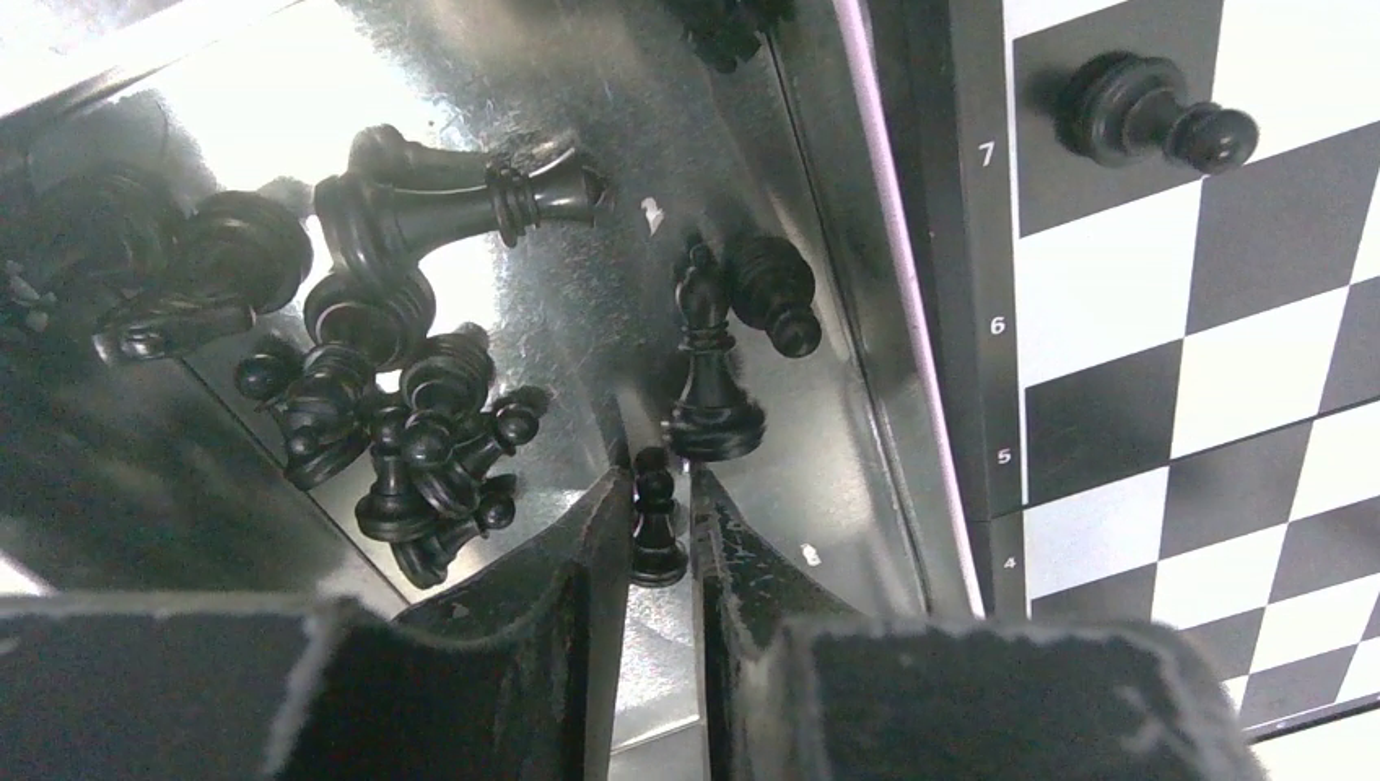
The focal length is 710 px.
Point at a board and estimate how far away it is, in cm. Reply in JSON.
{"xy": [1190, 324], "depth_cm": 13.2}
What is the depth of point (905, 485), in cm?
15.9
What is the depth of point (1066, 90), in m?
0.105
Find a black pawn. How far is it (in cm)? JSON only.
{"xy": [768, 272], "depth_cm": 12.2}
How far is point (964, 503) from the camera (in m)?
0.152
